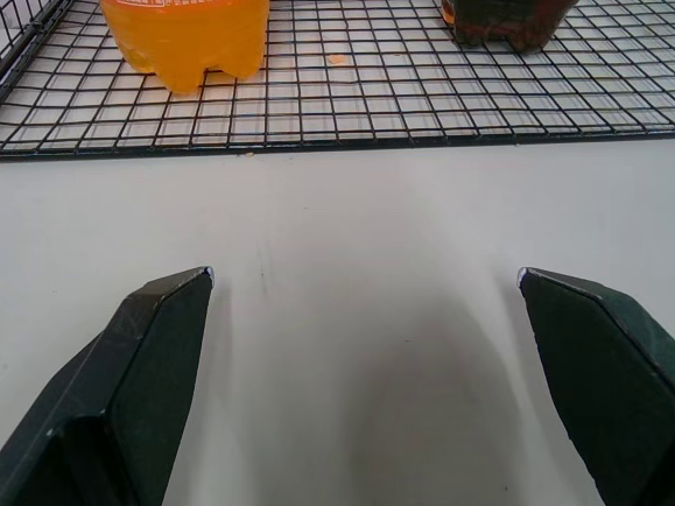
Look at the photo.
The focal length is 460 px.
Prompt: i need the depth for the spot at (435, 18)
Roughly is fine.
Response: Roughly 23cm.

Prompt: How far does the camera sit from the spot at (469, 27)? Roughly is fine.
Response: It's 19cm away.

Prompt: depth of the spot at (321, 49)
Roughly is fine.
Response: Somewhere near 20cm.

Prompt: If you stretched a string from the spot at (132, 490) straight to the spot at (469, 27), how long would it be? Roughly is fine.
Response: Best guess: 20cm.

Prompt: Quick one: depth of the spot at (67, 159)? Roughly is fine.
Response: Looks like 15cm.

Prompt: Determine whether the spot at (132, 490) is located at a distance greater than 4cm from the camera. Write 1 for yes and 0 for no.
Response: 1

